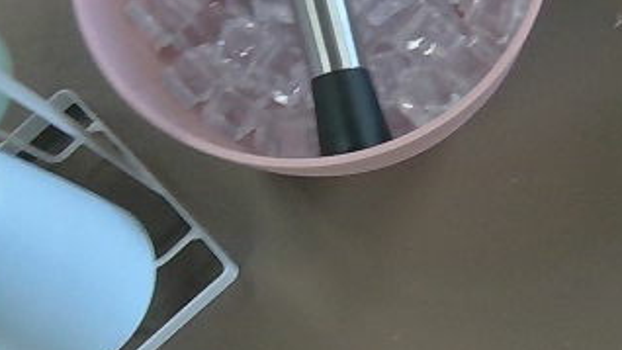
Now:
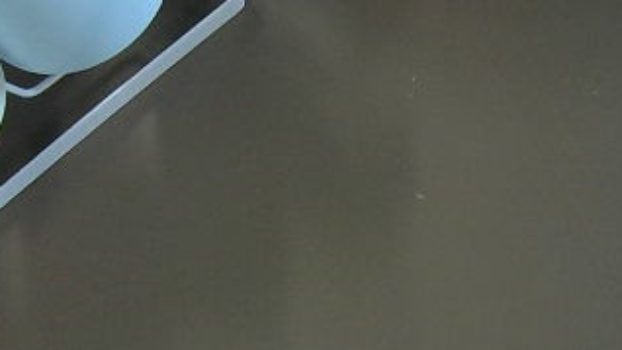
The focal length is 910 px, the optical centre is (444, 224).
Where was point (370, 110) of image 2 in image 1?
out of view
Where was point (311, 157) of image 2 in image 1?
out of view
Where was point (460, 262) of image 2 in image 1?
out of view
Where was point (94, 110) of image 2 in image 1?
out of view
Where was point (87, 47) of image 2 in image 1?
out of view
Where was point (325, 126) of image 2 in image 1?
out of view
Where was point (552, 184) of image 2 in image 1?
out of view
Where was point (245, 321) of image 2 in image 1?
out of view
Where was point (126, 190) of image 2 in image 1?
out of view
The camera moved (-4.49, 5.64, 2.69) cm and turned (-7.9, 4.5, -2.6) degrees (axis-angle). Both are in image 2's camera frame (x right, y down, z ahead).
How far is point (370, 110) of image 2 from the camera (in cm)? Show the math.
In image 1: out of view, so can't triangulate
Depth ≈ 39.9 cm
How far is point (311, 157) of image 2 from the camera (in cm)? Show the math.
In image 1: out of view, so can't triangulate
Depth ≈ 39.7 cm
